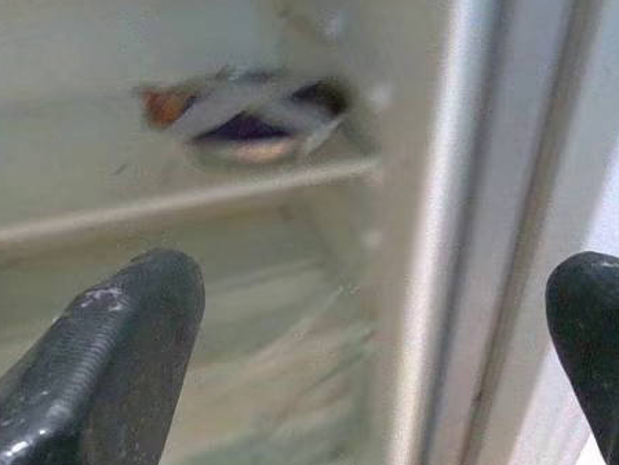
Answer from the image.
Compute the depth of point <574, 68> in camera coordinates. In centimetres, please. Answer: 26.6 centimetres.
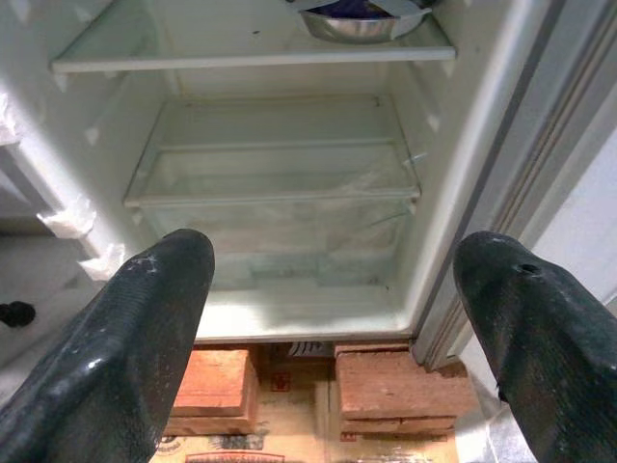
Compute the depth of point <207, 440> in camera coordinates. In centimetres, please. Answer: 72.7 centimetres.
